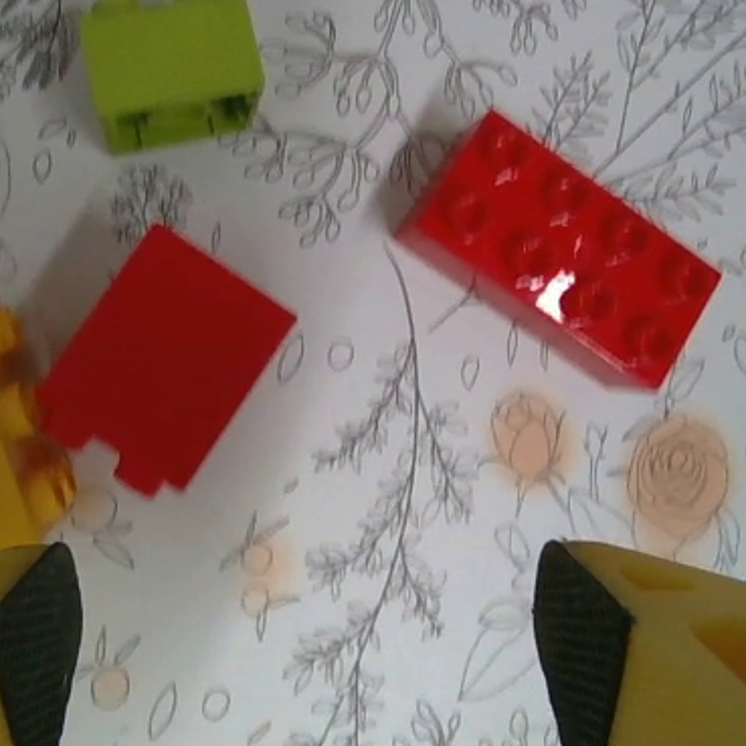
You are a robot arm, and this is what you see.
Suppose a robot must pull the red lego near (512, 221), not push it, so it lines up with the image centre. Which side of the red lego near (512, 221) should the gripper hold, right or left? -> Left.
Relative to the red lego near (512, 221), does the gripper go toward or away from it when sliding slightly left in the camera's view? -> Away from.
